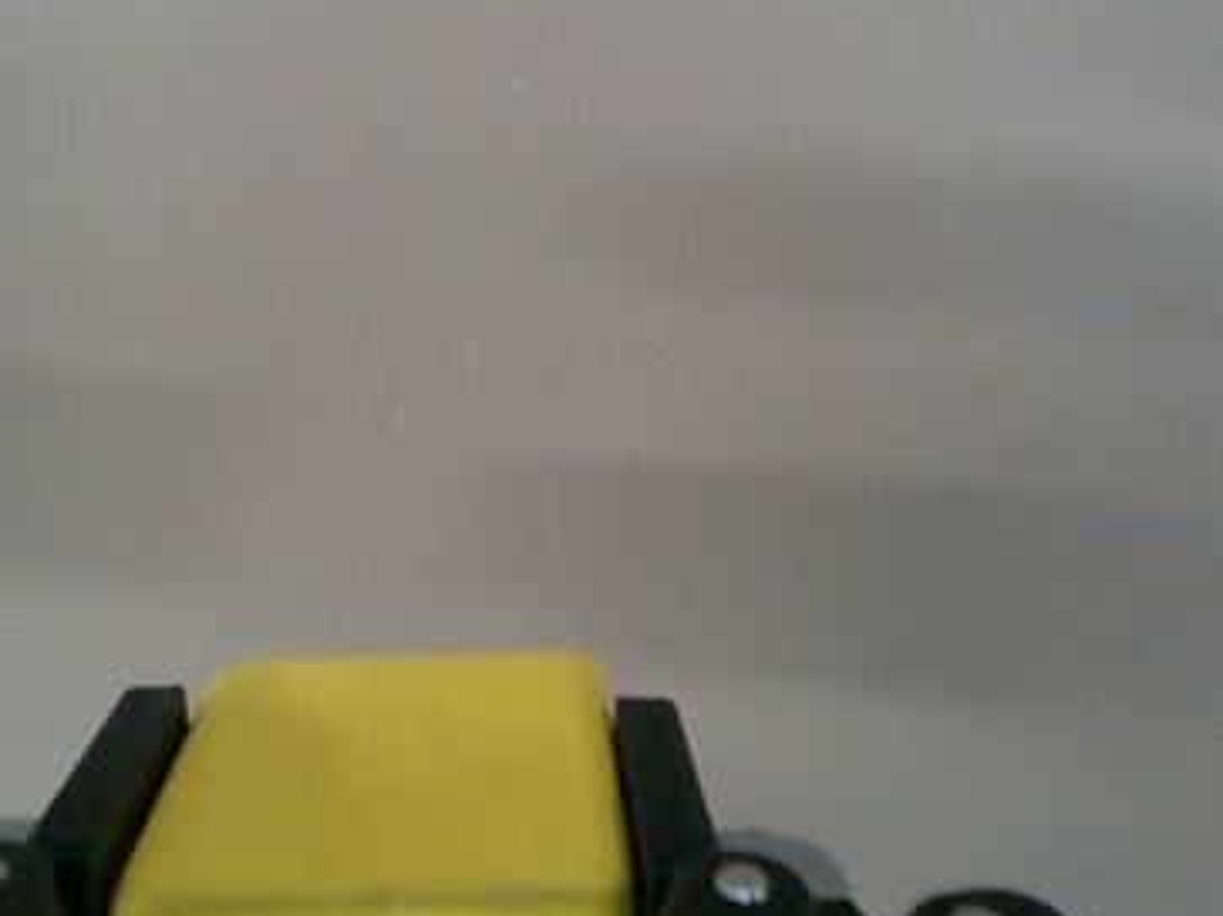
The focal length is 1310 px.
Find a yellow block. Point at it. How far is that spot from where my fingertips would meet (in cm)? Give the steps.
Where the fingertips would meet: at (407, 766), depth: about 16.4 cm
Yellow block: at (375, 900), depth: about 11.6 cm
Ahead = object depth - fingertip depth = 11.6 - 16.4 = -4.8 cm
Right of the fingertips: about 0.0 cm
Down from the fingertips: about -0.5 cm
Straight-line distance = sqrt(ahead^2 + right^2 + down^2) = sqrt((-4.8)^2 + 0.0^2 + (-0.5)^2) = 4.8 cm
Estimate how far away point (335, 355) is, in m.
0.331
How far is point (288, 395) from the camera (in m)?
0.334
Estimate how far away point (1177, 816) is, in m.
0.362
